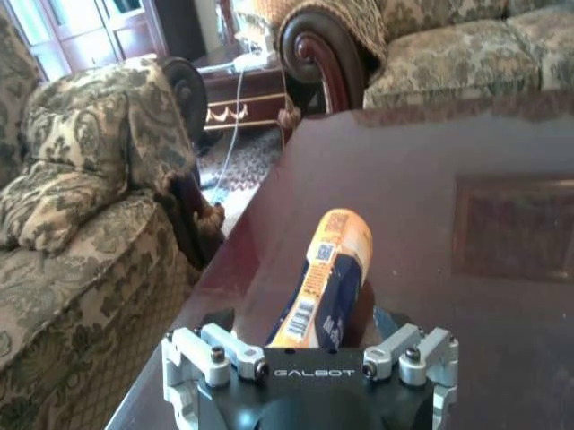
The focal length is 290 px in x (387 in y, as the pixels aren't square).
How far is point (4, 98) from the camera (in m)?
0.965
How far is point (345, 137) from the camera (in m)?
0.639
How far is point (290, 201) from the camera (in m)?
0.507
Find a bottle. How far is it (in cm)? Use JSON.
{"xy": [314, 320], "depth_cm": 24.1}
